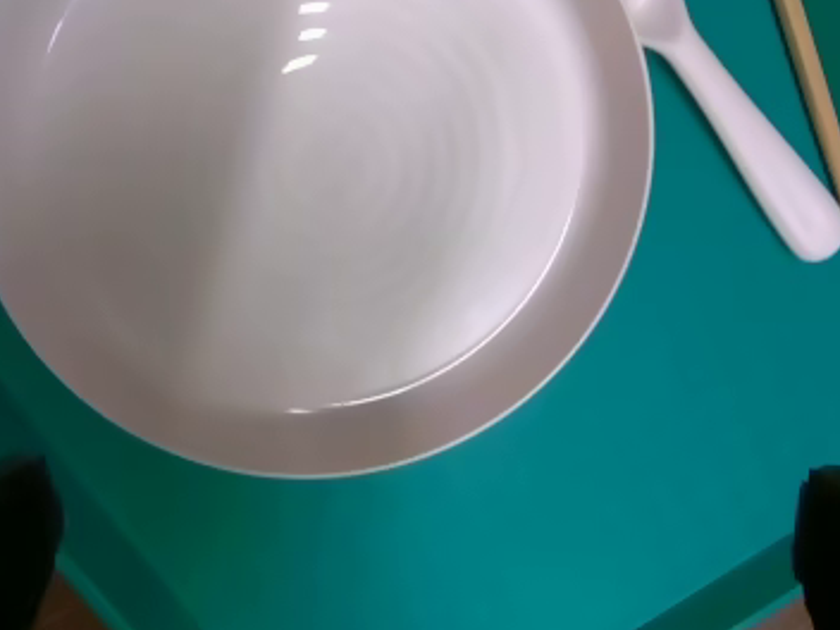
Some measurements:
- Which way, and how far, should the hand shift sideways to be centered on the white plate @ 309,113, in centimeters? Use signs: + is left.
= +3.4
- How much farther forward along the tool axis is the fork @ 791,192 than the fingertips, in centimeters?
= 16.7
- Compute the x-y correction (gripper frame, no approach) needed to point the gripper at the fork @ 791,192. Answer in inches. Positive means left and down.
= (-4.8, +1.3)
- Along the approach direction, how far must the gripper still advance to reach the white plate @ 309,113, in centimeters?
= 14.2
